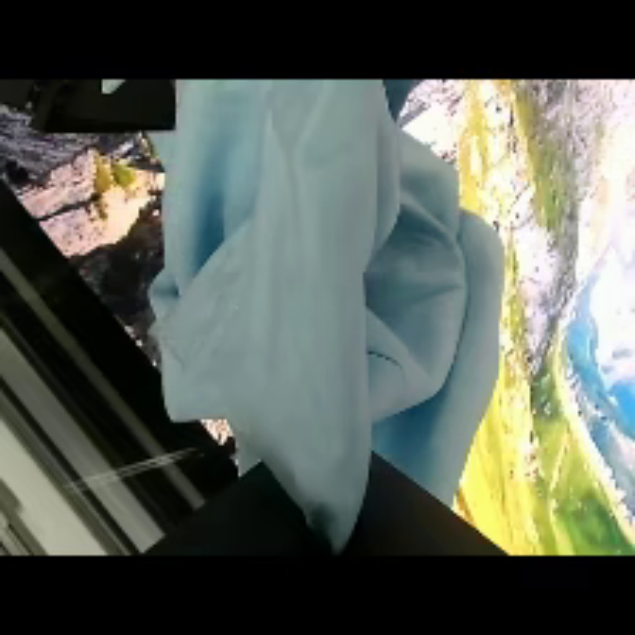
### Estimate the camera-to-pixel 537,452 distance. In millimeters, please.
Pixel 537,452 sits 525 mm from the camera.

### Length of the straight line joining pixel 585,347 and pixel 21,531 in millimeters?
A string stretched from pixel 585,347 to pixel 21,531 would measure 492 mm.

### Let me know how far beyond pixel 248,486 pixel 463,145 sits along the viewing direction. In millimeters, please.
Subtracting the depth of pixel 248,486 from that of pixel 463,145 gives 419 mm.

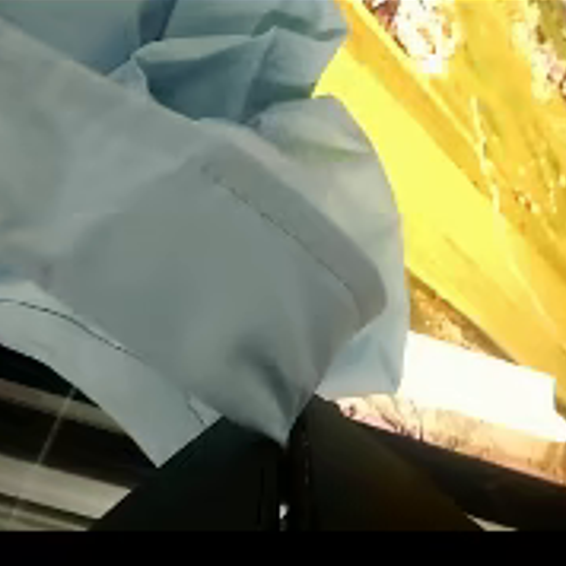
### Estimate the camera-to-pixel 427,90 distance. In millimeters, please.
Pixel 427,90 sits 391 mm from the camera.

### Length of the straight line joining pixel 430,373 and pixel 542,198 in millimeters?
A string stretched from pixel 430,373 to pixel 542,198 would measure 117 mm.

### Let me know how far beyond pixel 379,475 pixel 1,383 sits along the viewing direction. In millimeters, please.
Subtracting the depth of pixel 379,475 from that of pixel 1,383 gives 295 mm.

